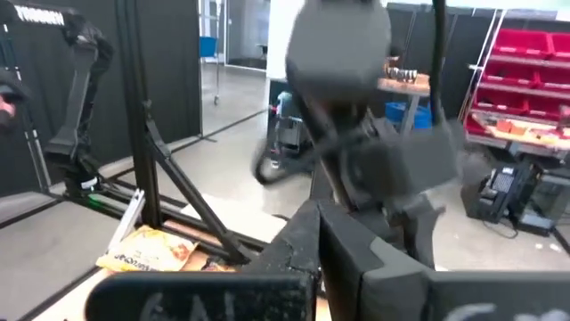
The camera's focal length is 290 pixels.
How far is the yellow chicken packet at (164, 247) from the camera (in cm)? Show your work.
Actual size ≈ 15.6 cm
Edges: (109, 249), (195, 247)
Size in pixels = √((195 − 109)² + (249 − 247)²) = 86 px
Distance = focal length × actual size / size in pixels = 290 × 15.6 / 86 = 52.6 cm
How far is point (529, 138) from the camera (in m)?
2.19
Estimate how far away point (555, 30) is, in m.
3.32
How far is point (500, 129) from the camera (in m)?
2.32
